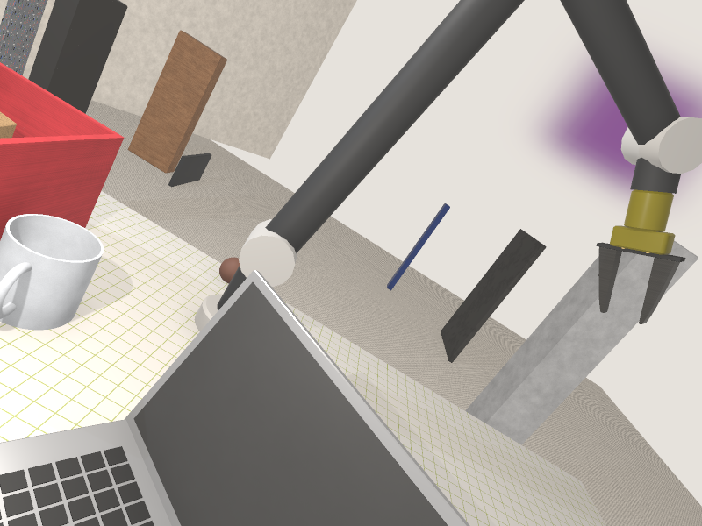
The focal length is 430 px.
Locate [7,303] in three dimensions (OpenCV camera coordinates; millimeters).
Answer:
(-356, 42, 444)

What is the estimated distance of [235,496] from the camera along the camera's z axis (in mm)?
346

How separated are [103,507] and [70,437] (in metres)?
0.07

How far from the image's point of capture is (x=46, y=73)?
5.189ft

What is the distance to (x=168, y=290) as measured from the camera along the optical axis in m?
0.67

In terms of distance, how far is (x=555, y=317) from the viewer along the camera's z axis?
6.191 feet

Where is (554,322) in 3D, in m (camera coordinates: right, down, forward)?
(0.889, 0.259, 1.875)

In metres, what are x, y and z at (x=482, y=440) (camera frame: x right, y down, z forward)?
(0.253, 0.343, 0.827)

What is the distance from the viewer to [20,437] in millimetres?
368

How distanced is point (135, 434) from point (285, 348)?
18.3cm

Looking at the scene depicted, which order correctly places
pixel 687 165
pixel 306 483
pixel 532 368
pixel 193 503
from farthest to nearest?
pixel 532 368 → pixel 687 165 → pixel 193 503 → pixel 306 483

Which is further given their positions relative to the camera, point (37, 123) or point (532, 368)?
point (532, 368)

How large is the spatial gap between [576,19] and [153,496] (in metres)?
0.70

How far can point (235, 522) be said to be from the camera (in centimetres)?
33.9

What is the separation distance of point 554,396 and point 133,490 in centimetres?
185.5

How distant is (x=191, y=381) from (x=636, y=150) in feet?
2.22

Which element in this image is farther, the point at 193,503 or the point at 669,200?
the point at 669,200

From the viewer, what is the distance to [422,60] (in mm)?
517

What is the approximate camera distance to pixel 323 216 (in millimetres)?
583

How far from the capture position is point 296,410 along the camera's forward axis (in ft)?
1.13

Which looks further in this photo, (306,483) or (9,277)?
(9,277)

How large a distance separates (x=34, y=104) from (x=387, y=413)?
2.314ft

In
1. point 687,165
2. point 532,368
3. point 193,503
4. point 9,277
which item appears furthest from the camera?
point 532,368
